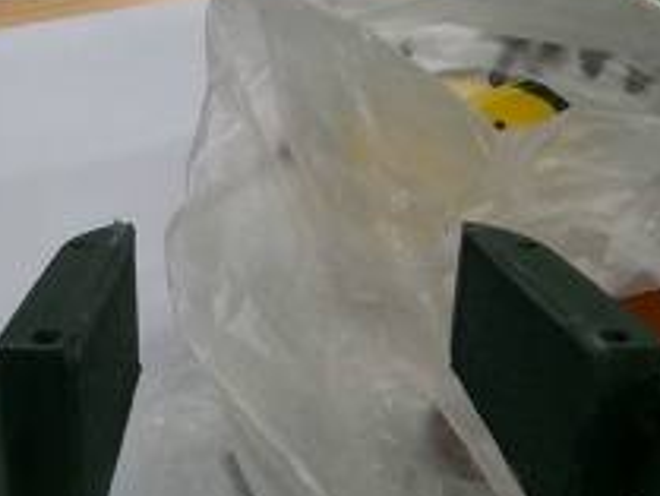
distance between the surface at (x=74, y=304) and the surface at (x=26, y=349)	1 cm
extra depth of the surface at (x=165, y=465) over the surface at (x=115, y=345)	12 cm
greater camera distance (the surface at (x=58, y=86), the surface at (x=26, y=349))	The surface at (x=58, y=86)
the surface at (x=74, y=304) camera distance	8 cm
